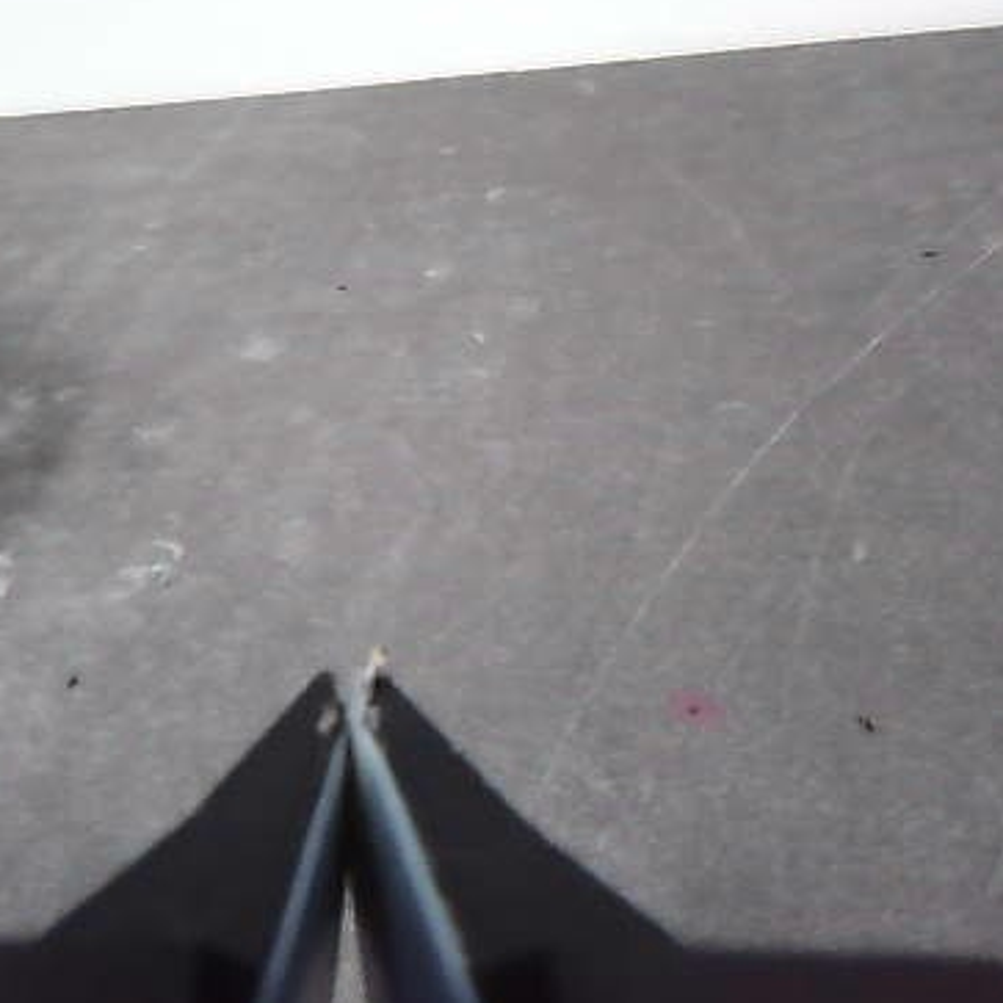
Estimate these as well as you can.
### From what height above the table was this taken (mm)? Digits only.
214

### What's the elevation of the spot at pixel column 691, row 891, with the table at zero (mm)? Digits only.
0

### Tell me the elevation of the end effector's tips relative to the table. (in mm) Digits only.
121

